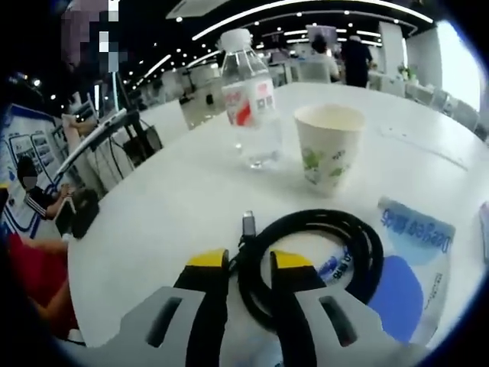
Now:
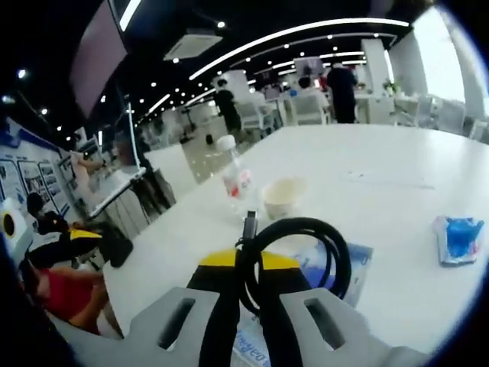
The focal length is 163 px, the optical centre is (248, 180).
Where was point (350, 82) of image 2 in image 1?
[365, 56]
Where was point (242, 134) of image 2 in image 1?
hidden
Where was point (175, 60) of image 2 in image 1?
[178, 19]
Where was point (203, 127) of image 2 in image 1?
[204, 88]
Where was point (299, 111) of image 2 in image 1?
[307, 76]
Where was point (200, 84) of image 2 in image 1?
[203, 45]
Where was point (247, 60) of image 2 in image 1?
[256, 23]
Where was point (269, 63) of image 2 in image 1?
[278, 29]
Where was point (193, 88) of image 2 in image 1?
[196, 49]
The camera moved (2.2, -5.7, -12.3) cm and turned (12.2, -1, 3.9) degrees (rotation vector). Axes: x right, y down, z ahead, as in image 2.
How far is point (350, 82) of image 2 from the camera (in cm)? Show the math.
In image 1: (365, 56)
Lens distortion: too large to triangulate
Depth ≈ 170.6 cm
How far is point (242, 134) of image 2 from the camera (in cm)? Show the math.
In image 1: hidden, so can't triangulate
Depth ≈ 334.7 cm
